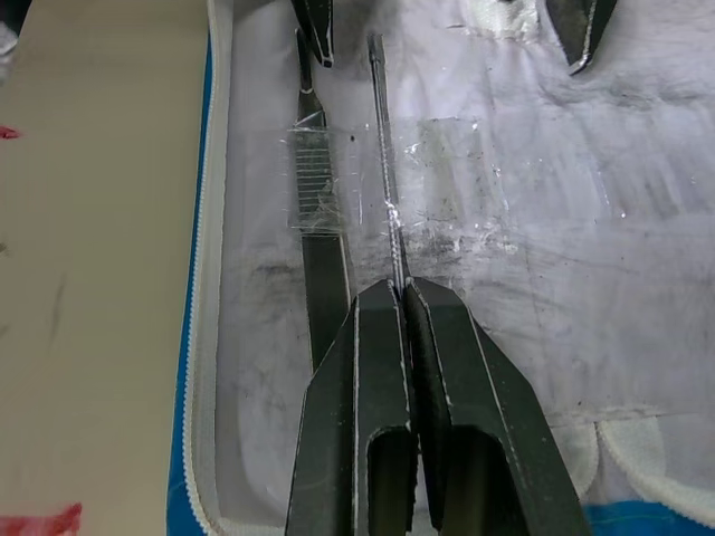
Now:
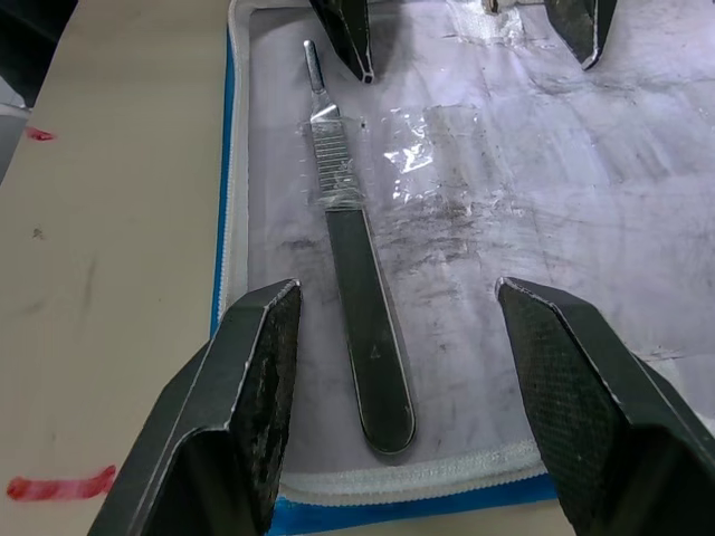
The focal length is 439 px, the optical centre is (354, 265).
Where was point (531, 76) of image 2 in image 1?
[540, 81]
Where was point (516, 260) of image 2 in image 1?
[503, 302]
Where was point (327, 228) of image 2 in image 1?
[303, 256]
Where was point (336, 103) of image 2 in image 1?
[324, 108]
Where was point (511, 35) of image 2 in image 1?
[524, 28]
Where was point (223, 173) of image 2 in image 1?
[198, 188]
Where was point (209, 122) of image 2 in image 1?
[185, 125]
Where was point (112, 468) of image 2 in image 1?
[78, 506]
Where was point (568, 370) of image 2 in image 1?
on the gripper
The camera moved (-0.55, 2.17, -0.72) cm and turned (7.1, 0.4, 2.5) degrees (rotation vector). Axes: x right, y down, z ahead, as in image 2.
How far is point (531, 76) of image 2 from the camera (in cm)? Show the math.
Same point in image 1: (540, 81)
Lens distortion: small
Without the rotation = (540, 81) rotated by (-7.1, -0.4, -2.5) degrees = (522, 135)
Shift in y = 135 − 76 = 59 px
Pixels from centre = 135 − 265 = -130 px
Depth = (focal length × move down − pixels from centre × move ahead) ÷ shift = (439 × 2.17 − (-130) × (-0.72)) ÷ 59 = (952.63 − 93.6) ÷ 59 = 859.03 ÷ 59 = 14.6 cm
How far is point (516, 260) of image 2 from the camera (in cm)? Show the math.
Same point in image 1: (503, 302)
Lens distortion: small
Without the rotation = (503, 302) rotated by (-7.1, -0.4, -2.5) degrees = (505, 351)
Shift in y = 351 − 260 = 91 px
Pixels from centre = 351 − 265 = 86 px
Depth = (focal length × move down − pixels from centre × move ahead) ÷ shift = (439 × 2.17 − 86 × (-0.72)) ÷ 91 = (952.63 − (-61.92)) ÷ 91 = 1014.55 ÷ 91 = 11.1 cm
